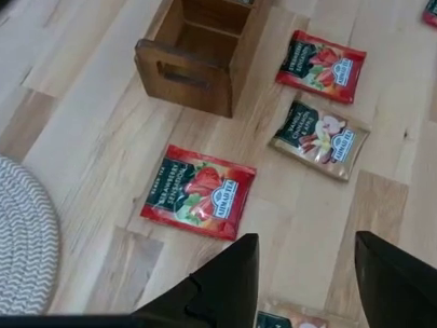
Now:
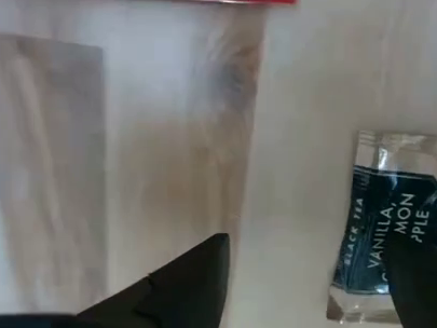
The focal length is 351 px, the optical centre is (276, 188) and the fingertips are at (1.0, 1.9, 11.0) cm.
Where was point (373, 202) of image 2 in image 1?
[263, 327]
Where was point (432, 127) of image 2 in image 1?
[289, 298]
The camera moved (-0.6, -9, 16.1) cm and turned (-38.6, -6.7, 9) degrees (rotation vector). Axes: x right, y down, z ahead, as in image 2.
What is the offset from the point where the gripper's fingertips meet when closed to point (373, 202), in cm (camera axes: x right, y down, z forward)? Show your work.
Same point in image 1: (263, 327)
Lens distortion: small
With the camera's turn undone = (263, 327) rotated by (38.6, 6.7, -9) degrees = (308, 78)
Parallax in y = 78 − 202 = -124 px
Pixels from centre = 78 − 188 = -110 px
Depth = (focal length × move down − pixels from centre × move ahead) / parallax = (351 × (-9) − (-110) × 16.1) / (-124) = (-3159 − (-1771)) / (-124) = -1388 / (-124) = 11.2 cm
Right of the camera = (x − centre x) × depth / focal length = (373 − 276) × 11.2 / 351 = 3.1 cm
Down from the camera = (y − centre y) × depth / focal length = (202 − 188) × 11.2 / 351 = 0.4 cm
Offset = (right, down, depth) − fingertips = (3.1, 0.4, 11.2) − (1.0, 1.9, 11.0) = (2.1, -1.5, 0.2) cm
Between the fingers? maybe
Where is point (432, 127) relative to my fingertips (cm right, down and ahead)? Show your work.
Same point in image 1: (289, 298)
Lens distortion: small
With the camera's turn undone = (289, 298) rotated by (38.6, 6.7, -9) degrees = (331, 45)
Parallax in x = 331 − 432 = -101 px
Pixels from centre = 331 − 276 = 55 px
Depth = (focal length × move right − pixels from centre × move ahead) / parallax = (351 × (-0.6) − 55 × 16.1) / (-101) = (-210.6 − 885.5) / (-101) = -1096.1 / (-101) = 10.9 cm
Right of the camera = (x − centre x) × depth / focal length = (432 − 276) × 10.9 / 351 = 4.8 cm
Down from the camera = (y − centre y) × depth / focal length = (127 − 188) × 10.9 / 351 = -1.9 cm
Offset = (right, down, depth) − fingertips = (4.8, -1.9, 10.9) − (1.0, 1.9, 11.0) = (3.8, -3.8, -0.1) cm
Between the fingers? no
